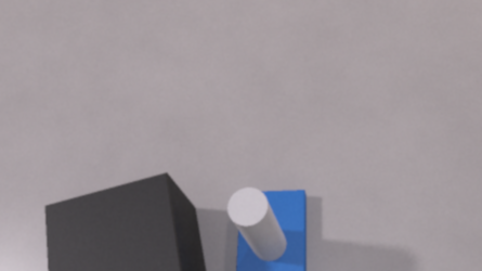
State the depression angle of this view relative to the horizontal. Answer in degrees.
60
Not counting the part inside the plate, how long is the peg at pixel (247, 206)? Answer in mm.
61
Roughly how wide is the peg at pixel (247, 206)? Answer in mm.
19
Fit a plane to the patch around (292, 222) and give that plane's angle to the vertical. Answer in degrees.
90
